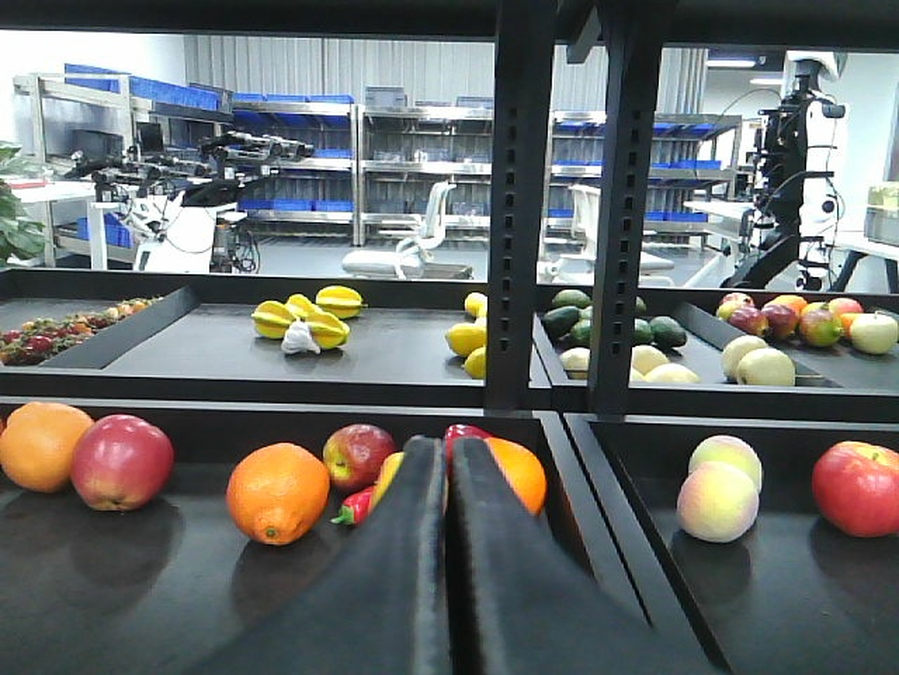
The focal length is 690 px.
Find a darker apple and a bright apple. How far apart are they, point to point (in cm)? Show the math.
Darker apple: pixel (357, 449), depth ≈ 73.4 cm
Bright apple: pixel (122, 460), depth ≈ 68.5 cm
Difference in the image plane ≈ 22.1 cm
Depth difference = 73.4 − 68.5 = 4.9 cm
Distance = √(difference in the image plane² + depth difference²) = √(22.1² + 4.9²) = 22.6 cm
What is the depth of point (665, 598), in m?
0.494
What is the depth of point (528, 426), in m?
0.807
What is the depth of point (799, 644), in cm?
54.7
